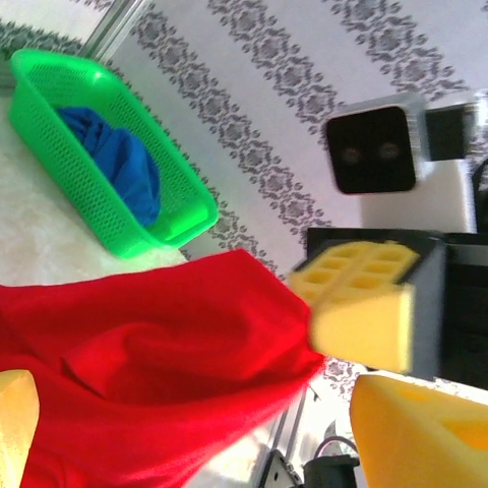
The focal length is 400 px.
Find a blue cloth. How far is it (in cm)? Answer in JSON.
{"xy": [119, 153], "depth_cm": 63.2}
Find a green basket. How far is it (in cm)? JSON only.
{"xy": [53, 80], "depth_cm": 65.8}
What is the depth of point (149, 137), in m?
0.760
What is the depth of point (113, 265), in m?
0.607
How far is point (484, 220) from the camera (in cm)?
22.7
